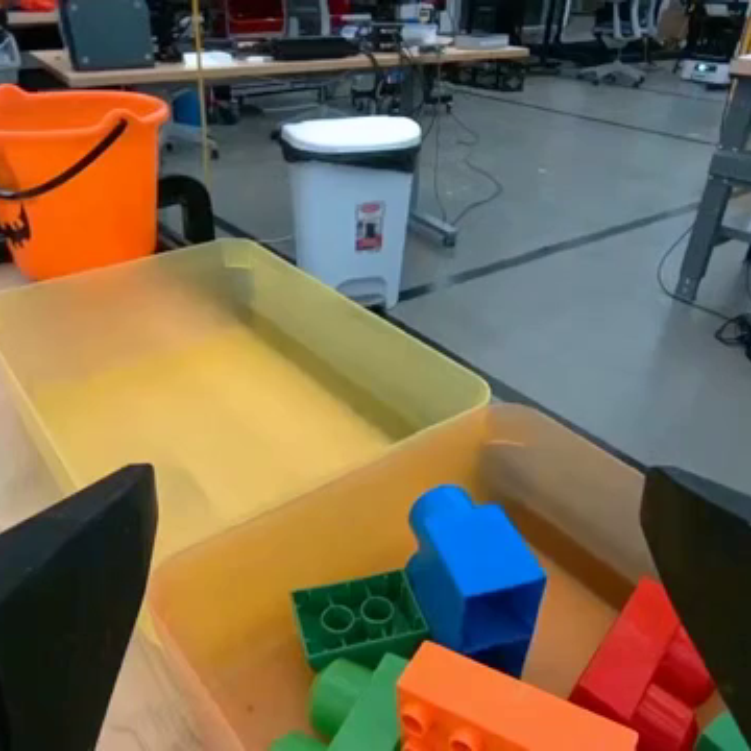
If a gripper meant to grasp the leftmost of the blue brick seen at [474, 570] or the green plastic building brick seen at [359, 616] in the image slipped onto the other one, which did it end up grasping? The blue brick
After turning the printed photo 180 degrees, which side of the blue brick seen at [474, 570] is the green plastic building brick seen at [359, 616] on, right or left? Right
